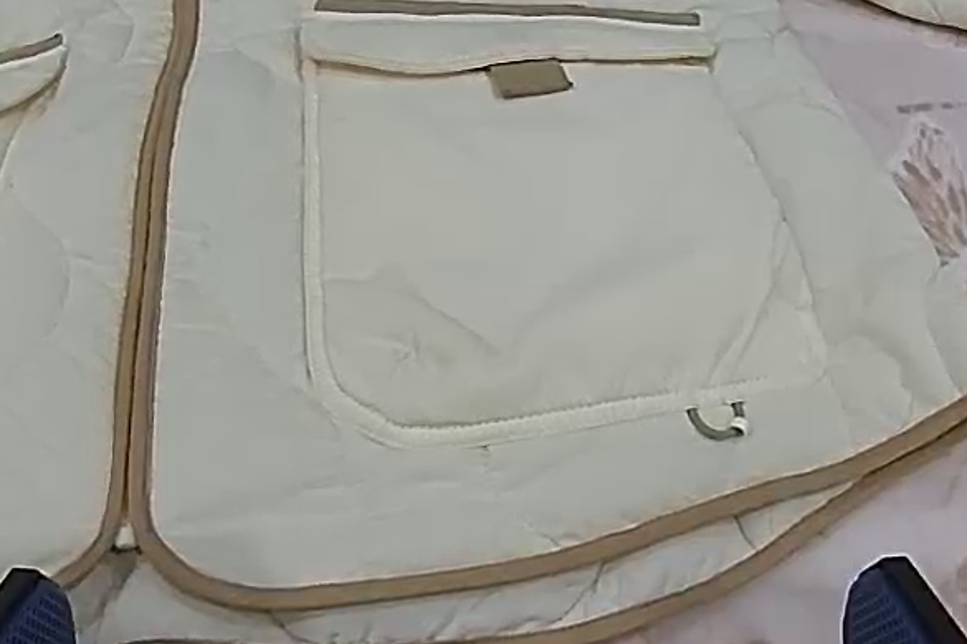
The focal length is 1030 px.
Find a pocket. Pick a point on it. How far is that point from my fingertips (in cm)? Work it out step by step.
Where the fingertips would meet: pixel (469, 588), depth ≈ 12.9 cm
Pocket: pixel (543, 227), depth ≈ 32.9 cm
Ahead = object depth - fingertip depth = 32.9 - 12.9 = 20.0 cm
Right of the fingertips ≈ 2.5 cm
Down from the fingertips ≈ -6.2 cm
Distance = √(ahead² + right² + down²) = √(20.0² + 2.5² + (-6.2)²) = 21.1 cm
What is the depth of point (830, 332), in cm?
30.8
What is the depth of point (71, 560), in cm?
25.7
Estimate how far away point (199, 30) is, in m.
0.41
